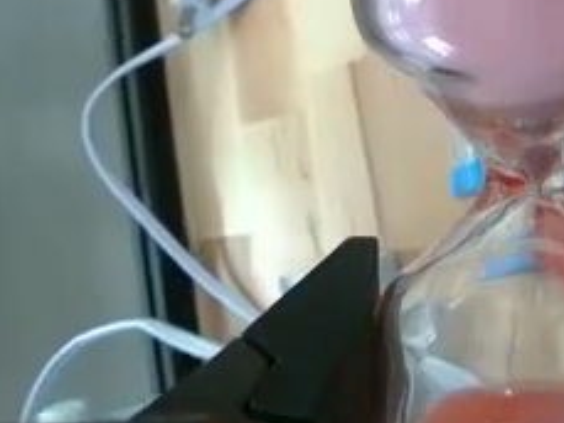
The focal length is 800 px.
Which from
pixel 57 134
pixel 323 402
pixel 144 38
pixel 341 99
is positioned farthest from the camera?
pixel 57 134

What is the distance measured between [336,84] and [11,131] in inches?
81.45

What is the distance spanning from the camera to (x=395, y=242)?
1.166 ft

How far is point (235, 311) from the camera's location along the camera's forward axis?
423 millimetres

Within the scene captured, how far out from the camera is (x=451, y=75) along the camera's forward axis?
0.246 ft

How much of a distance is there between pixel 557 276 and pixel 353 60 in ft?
0.99

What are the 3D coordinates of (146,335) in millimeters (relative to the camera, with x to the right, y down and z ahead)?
(-67, 64, 451)

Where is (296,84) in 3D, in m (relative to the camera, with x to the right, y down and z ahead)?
(0.008, -0.061, 0.391)

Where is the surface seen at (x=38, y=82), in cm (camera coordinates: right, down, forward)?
(-60.3, -33.6, 220.3)

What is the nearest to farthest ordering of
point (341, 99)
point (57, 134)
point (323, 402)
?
point (323, 402) < point (341, 99) < point (57, 134)

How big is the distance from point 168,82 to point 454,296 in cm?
38.9

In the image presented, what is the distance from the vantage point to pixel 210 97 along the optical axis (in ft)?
1.42

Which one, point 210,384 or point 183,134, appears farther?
point 183,134

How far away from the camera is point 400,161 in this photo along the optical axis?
351 mm

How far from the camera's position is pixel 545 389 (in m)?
0.07

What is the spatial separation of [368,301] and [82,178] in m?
2.07

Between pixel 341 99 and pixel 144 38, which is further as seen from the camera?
pixel 144 38

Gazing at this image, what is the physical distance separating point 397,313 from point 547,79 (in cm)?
3.0

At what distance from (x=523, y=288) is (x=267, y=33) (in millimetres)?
341

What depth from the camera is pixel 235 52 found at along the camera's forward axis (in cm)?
41.7

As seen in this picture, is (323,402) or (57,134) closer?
(323,402)

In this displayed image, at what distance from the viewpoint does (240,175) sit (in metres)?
0.42

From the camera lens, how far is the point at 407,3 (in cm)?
7.6
